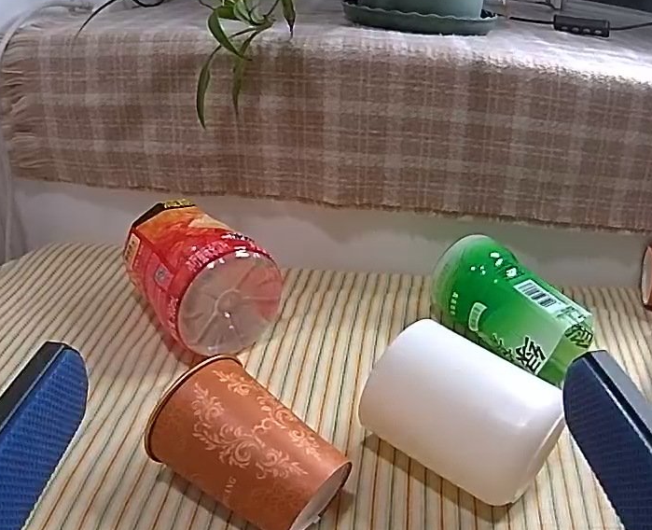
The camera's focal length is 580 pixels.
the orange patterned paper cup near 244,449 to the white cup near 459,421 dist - 0.100 meters.
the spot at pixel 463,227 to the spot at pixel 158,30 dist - 0.284 meters.
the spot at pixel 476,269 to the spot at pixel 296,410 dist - 0.152 meters.
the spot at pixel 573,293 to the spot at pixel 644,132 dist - 0.147 meters.
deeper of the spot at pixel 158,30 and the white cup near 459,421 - The spot at pixel 158,30.
